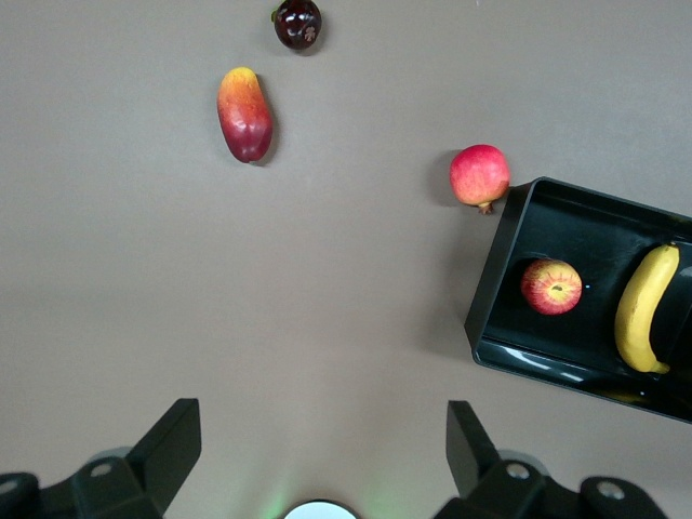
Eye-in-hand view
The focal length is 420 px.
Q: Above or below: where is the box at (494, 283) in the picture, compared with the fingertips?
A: Above.
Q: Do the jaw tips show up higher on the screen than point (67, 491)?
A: Yes.
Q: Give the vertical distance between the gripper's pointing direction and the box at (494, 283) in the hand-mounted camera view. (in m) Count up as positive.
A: +0.005
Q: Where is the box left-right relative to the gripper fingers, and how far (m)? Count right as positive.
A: +0.193
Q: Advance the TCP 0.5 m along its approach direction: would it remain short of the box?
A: No.
